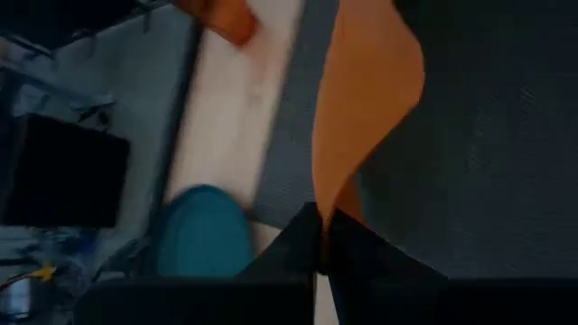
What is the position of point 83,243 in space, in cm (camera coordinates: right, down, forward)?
(-163.5, 61.1, 227.6)

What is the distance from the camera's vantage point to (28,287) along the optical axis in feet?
7.22

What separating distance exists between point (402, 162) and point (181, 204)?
0.33m

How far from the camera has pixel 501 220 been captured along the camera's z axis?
25.4 centimetres

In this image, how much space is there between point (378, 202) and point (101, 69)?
3318 mm

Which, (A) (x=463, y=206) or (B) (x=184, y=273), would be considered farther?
(B) (x=184, y=273)

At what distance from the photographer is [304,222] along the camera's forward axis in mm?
86

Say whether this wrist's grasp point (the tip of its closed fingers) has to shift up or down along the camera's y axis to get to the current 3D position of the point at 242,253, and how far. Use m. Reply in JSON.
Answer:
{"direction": "down", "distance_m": 0.095}

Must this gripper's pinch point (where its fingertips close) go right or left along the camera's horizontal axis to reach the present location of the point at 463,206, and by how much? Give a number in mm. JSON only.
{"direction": "right", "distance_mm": 151}

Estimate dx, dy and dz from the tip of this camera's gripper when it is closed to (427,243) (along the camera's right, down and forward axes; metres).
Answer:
(0.121, 0.056, 0.170)

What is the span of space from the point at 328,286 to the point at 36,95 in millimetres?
3323

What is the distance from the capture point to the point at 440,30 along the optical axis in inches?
12.50

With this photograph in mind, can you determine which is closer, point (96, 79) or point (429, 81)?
point (429, 81)

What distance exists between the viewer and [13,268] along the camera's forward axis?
2.52m

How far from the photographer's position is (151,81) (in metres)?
2.33

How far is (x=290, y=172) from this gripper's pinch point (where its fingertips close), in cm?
26.8

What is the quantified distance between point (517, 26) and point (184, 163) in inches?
18.34

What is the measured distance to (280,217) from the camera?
0.37 metres

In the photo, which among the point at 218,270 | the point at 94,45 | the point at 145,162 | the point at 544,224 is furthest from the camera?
the point at 94,45

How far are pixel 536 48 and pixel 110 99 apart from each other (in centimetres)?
301.5

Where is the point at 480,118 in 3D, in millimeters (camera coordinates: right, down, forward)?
(183, -45, 280)

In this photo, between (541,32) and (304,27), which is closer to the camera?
(541,32)

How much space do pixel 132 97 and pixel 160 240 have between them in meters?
2.37

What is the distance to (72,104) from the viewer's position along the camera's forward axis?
2.72 meters

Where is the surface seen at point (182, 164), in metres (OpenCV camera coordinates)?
(-0.181, -0.002, 0.487)

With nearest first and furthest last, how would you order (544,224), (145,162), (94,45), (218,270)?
(544,224), (218,270), (145,162), (94,45)

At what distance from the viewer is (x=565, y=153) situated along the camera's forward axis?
0.795 feet
